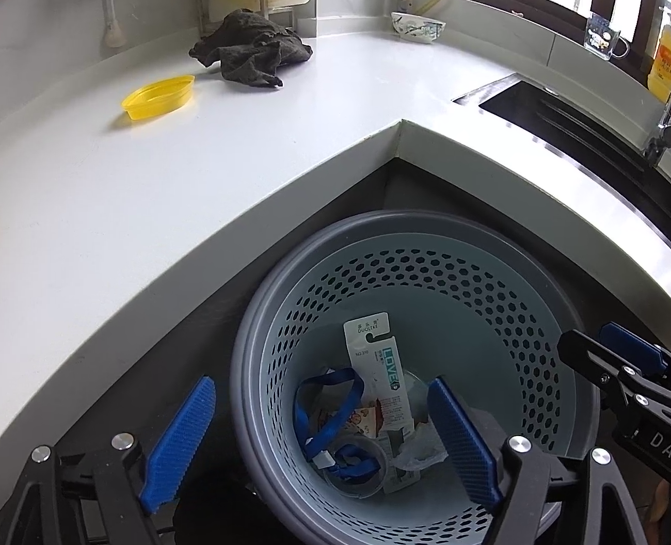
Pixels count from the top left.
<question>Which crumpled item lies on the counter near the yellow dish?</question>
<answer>A dark cloth lies on the counter near the yellow dish.</answer>
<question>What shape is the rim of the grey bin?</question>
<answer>Round</answer>
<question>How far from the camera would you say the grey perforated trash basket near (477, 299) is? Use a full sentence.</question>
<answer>Looking through the camera, the grey perforated trash basket near (477, 299) is about 28.8 cm away.</answer>
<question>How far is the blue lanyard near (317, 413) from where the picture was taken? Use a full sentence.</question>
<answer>Relative to the camera, the blue lanyard near (317, 413) sits at a depth of 31.0 cm.</answer>
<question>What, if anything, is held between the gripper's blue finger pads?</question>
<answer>The gripper is not holding anything between its blue pads.</answer>
